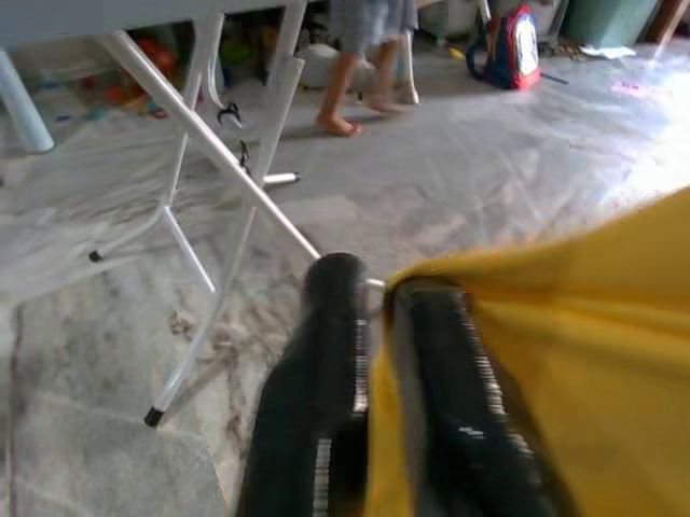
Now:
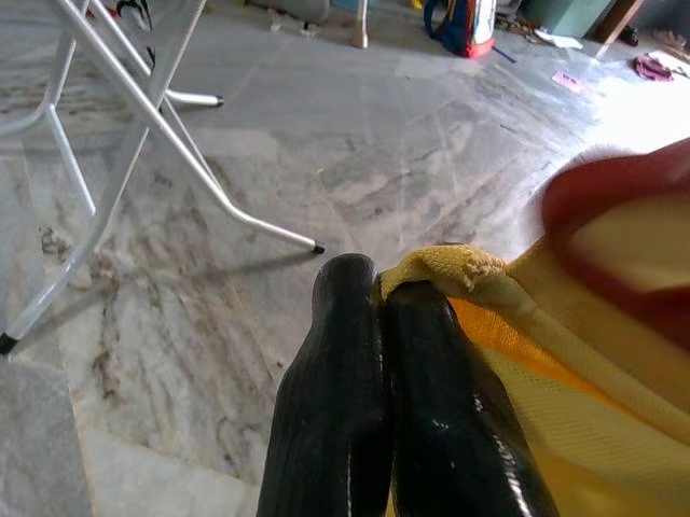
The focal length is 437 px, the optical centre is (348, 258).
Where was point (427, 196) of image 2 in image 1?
[508, 226]
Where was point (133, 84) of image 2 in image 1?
[242, 173]
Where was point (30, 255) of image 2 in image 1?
[162, 337]
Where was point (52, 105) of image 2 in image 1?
[167, 206]
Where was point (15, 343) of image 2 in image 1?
[161, 414]
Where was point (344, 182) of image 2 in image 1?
[423, 227]
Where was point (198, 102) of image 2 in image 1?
[280, 181]
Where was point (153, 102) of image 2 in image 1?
[258, 185]
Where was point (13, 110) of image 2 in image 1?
[134, 218]
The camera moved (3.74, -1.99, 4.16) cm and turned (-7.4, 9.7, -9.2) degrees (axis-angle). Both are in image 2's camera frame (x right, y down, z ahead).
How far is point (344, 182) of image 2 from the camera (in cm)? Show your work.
Same point in image 1: (423, 227)
Lens distortion: small
With the camera's turn undone = (423, 227) rotated by (7.4, -9.7, 9.2) degrees = (358, 177)
Shift in x = 358 - 344 = 14 px
Pixels from centre = 358 - 348 = 10 px
Depth = (focal length · move right - pixels from centre · move ahead) / shift = (437 · 3.74 - 10 · 4.16) / 14 = (1634.38 - 41.6) / 14 = 1592.78 / 14 = 113.8 cm
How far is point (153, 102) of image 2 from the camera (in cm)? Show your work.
Same point in image 1: (258, 185)
Lens distortion: small
With the camera's turn undone = (258, 185) rotated by (7.4, -9.7, 9.2) degrees = (192, 99)
Shift in x = 192 - 153 = 39 px
Pixels from centre = 192 - 348 = -156 px
Depth = (focal length · move right - pixels from centre · move ahead) / shift = (437 · 3.74 - (-156) · 4.16) / 39 = (1634.38 - (-648.96)) / 39 = 2283.34 / 39 = 58.5 cm
